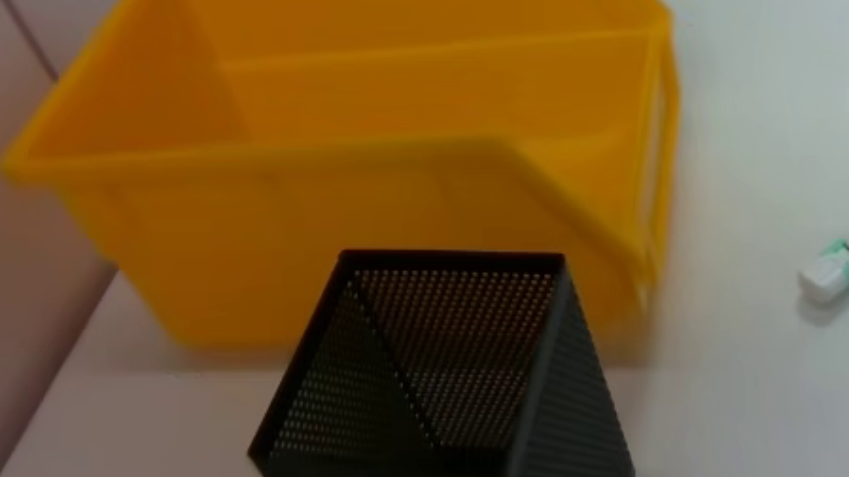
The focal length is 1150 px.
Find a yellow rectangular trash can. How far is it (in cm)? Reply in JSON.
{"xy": [290, 99], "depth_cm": 52.7}
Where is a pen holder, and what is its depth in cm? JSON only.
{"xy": [441, 430], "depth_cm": 39.5}
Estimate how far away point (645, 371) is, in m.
0.422
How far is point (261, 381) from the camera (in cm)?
45.9
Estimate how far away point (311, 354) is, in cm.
32.5
